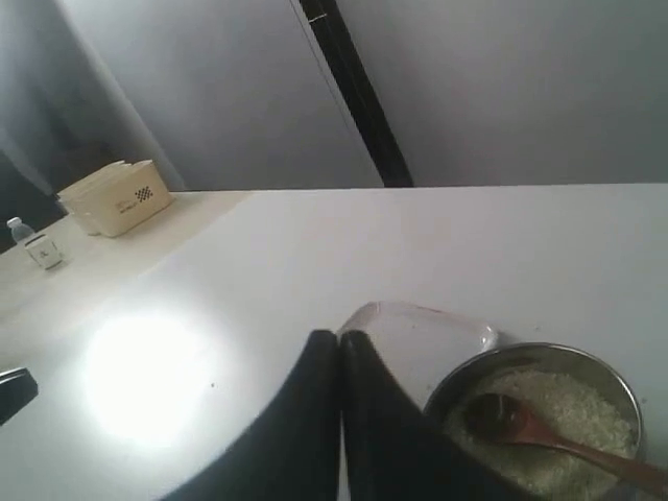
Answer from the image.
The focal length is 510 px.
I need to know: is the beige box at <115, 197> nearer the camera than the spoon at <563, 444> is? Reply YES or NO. NO
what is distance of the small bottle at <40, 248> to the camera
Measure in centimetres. I'd estimate 166.0cm.
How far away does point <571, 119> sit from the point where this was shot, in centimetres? Looks like 106.7cm.
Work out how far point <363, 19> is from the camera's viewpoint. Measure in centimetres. Point <363, 19> sits about 127.5cm away.
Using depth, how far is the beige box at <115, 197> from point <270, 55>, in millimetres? It's about 677mm.
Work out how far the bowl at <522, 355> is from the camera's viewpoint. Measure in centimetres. Approximately 38.7cm.
